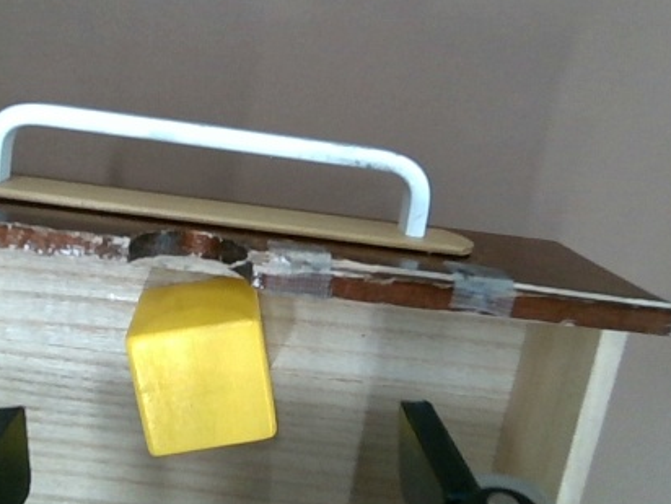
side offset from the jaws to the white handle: 6.2 centimetres to the left
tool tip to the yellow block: 6.0 centimetres
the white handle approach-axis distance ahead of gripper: 6.8 centimetres
